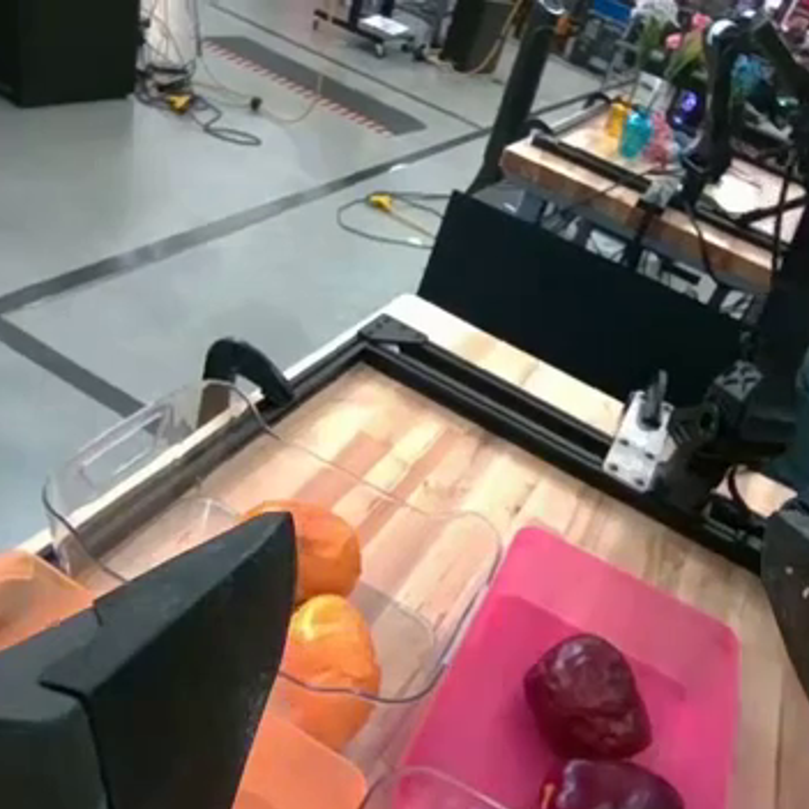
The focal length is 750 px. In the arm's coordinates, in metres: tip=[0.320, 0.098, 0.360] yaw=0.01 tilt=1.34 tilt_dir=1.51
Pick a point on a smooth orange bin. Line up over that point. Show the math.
Smooth orange bin: pixel (12, 595)
Going straight down, the gripper lands: below the picture
Offset right in the picture ≈ -0.197 m
Offset up in the picture ≈ 0.223 m
Picture right, in the arm's axes = (cos(yaw), sin(yaw)) = (cos(0.01), sin(0.01)) = (1.000, 0.010)
Picture up, in the arm's axes = (-sin(yaw), cos(yaw)) = (-0.010, 1.000)
Move = offset right · picture right + offset up · picture up = -0.197 · (1.000, 0.010) + 0.223 · (-0.010, 1.000) = (-0.199, 0.221) m
Target = tip + move = (0.320, 0.098) + (-0.199, 0.221) = (0.121, 0.319) m
Length of the move = √((-0.199)² + 0.221²) = 0.297 m
Already lined up (within 0.02 m)? 0.297 ≥ 0.02, so no
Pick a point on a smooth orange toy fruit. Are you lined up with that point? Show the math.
Smooth orange toy fruit: pixel (330, 658)
Going straight down, the gripper lands: below the picture
Offset right in the picture ≈ -0.009 m
Offset up in the picture ≈ 0.209 m
Picture right, in the arm's axes = (cos(yaw), sin(yaw)) = (cos(0.01), sin(0.01)) = (1.000, 0.010)
Picture up, in the arm's axes = (-sin(yaw), cos(yaw)) = (-0.010, 1.000)
Move = offset right · picture right + offset up · picture up = -0.009 · (1.000, 0.010) + 0.209 · (-0.010, 1.000) = (-0.011, 0.209) m
Target = tip + move = (0.320, 0.098) + (-0.011, 0.209) = (0.309, 0.307) m
Length of the move = √((-0.011)² + 0.209²) = 0.209 m
Lined up (within 0.02 m)? 0.209 ≥ 0.02, so no
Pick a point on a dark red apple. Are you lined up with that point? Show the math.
Dark red apple: pixel (586, 704)
Going straight down, the gripper lands: below the picture
Offset right in the picture ≈ 0.158 m
Offset up in the picture ≈ 0.216 m
Picture right, in the arm's axes = (cos(yaw), sin(yaw)) = (cos(0.01), sin(0.01)) = (1.000, 0.010)
Picture up, in the arm's axes = (-sin(yaw), cos(yaw)) = (-0.010, 1.000)
Move = offset right · picture right + offset up · picture up = 0.158 · (1.000, 0.010) + 0.216 · (-0.010, 1.000) = (0.156, 0.218) m
Target = tip + move = (0.320, 0.098) + (0.156, 0.218) = (0.476, 0.316) m
Length of the move = √(0.156² + 0.218²) = 0.268 m
Lined up (within 0.02 m)? 0.268 ≥ 0.02, so no
